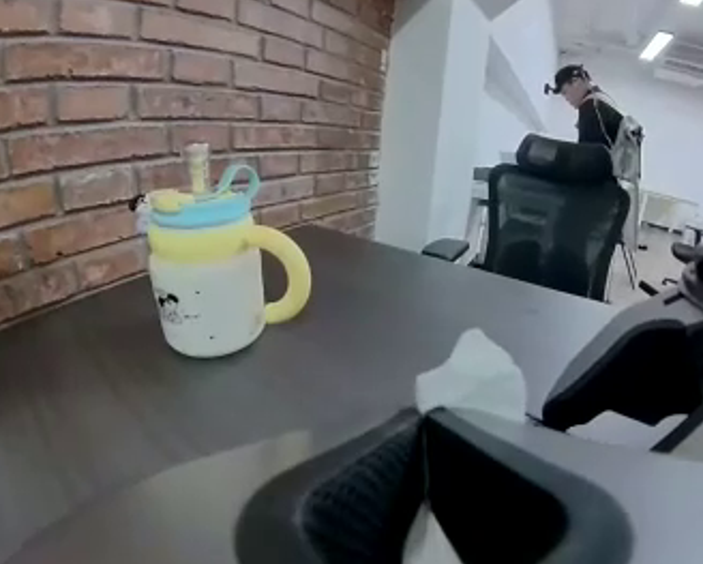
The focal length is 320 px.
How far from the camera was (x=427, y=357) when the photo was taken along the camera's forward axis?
365 mm

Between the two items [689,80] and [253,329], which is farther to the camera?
[689,80]

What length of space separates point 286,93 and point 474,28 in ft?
2.431

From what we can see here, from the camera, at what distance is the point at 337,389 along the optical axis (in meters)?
0.319

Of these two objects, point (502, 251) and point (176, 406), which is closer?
point (176, 406)

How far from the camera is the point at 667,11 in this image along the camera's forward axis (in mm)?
1884

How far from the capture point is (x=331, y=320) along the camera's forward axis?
16.94 inches

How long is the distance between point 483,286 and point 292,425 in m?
0.400

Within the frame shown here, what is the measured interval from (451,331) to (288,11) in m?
0.692

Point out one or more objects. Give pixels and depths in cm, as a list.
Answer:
- tissue (474, 372): 10.8 cm
- cup (211, 288): 31.6 cm

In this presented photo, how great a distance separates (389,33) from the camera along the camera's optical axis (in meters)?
0.822

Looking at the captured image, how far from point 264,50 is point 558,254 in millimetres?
1056

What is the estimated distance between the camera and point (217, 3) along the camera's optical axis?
436 millimetres

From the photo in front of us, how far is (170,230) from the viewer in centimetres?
29.4

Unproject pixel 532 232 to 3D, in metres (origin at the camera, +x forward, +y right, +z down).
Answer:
(1.020, 0.640, -0.172)

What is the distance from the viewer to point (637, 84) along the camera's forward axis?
3172 millimetres

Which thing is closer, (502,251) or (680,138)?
(502,251)

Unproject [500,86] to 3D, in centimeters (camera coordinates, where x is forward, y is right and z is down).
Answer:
(189.7, 102.4, -140.6)
